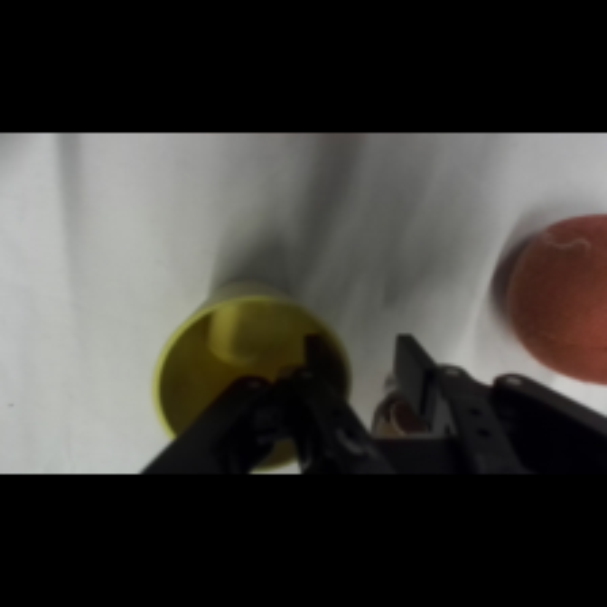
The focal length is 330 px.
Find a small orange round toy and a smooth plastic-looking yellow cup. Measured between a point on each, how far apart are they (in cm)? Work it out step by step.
Small orange round toy: pixel (556, 291), depth ≈ 16.5 cm
Smooth plastic-looking yellow cup: pixel (256, 329), depth ≈ 19.4 cm
Offset in the image plane ≈ 15.7 cm
Depth offset = 19.4 - 16.5 = 2.9 cm
Distance = √(offset in the image plane² + depth offset²) = √(15.7² + 2.9²) = 16.0 cm
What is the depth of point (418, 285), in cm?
21.1
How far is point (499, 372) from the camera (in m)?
0.238
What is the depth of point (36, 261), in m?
0.187
